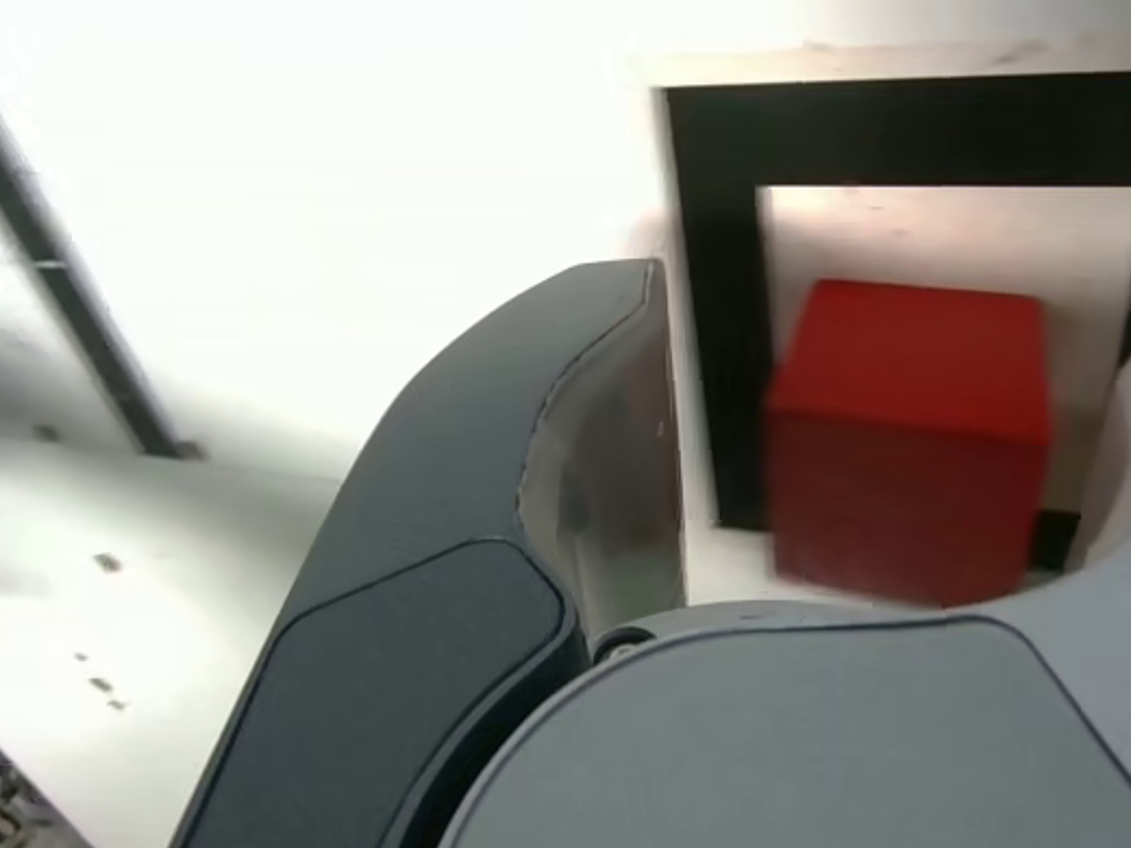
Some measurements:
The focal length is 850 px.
Question: If a divider were set up midway between the red cube located at 908,405 and the black strip located at 3,177, which compartment would the red cube located at 908,405 end up in, from the camera's view: right or left?
(a) left (b) right
Answer: (b)

Question: Which side of the black strip located at 3,177 needs a block so the red cube located at 908,405 can't slide sideways into it, left or right, from the camera's view?
(a) left (b) right
Answer: (b)

